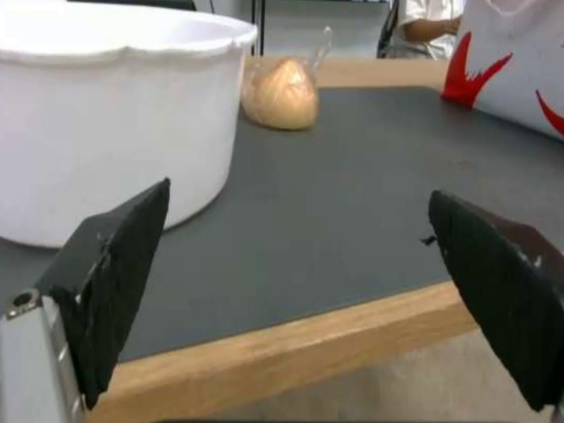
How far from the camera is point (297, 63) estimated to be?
1.295 ft

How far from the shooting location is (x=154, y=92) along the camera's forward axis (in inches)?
7.05

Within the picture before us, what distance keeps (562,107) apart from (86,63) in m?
0.515

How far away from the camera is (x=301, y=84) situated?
38.5 cm

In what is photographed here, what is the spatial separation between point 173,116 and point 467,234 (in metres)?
0.156

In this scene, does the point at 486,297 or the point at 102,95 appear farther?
the point at 102,95

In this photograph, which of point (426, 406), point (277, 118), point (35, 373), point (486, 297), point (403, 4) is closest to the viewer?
point (35, 373)

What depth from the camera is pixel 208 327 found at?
6.96 inches

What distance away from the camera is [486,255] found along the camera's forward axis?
3.83 inches

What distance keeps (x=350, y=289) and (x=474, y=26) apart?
0.454 meters

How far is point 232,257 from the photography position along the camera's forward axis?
218mm

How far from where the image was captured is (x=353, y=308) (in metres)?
0.198

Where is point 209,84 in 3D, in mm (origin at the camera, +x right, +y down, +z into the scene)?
(-45, -58, 204)

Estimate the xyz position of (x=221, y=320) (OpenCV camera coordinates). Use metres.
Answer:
(-0.032, 0.044, 0.181)

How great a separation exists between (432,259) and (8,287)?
26.0 centimetres

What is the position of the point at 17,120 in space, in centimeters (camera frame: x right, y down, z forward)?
(-13.1, -3.4, 16.1)

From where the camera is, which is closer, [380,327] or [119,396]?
[119,396]

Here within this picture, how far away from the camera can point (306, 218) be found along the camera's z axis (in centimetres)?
26.1

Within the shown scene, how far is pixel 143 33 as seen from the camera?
0.334 m

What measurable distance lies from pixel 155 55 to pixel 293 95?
0.230m

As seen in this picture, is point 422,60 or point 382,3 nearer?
point 422,60

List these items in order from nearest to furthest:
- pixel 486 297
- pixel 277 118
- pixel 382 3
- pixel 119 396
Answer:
1. pixel 486 297
2. pixel 119 396
3. pixel 277 118
4. pixel 382 3

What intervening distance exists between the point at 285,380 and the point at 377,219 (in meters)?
0.130
